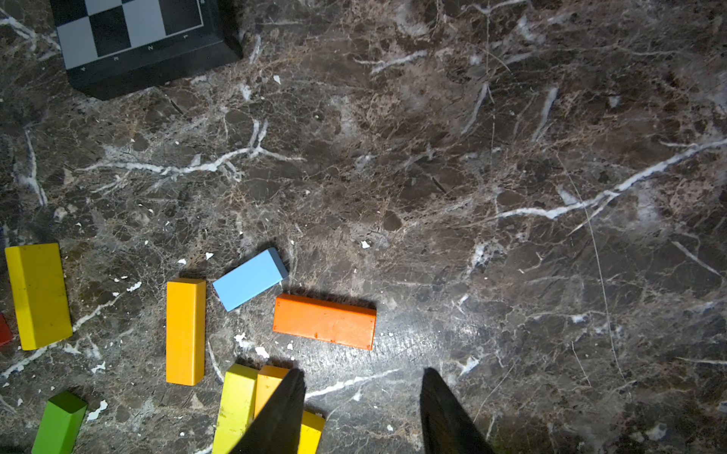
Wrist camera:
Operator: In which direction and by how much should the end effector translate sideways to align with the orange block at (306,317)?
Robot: 1.8 inches left
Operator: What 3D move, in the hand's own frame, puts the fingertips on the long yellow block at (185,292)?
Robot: 6.2 inches left / 2.3 inches down / 4.6 inches forward
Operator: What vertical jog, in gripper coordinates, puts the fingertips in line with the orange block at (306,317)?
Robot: 2.8 inches down
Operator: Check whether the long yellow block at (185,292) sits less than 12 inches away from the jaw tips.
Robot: Yes
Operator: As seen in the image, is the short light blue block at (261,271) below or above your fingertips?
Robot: Above
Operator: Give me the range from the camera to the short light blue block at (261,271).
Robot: 8.6 inches
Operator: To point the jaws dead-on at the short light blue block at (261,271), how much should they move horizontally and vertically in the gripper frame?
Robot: 3.4 inches left / 1.5 inches down
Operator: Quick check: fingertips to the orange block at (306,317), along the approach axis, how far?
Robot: 4.0 inches
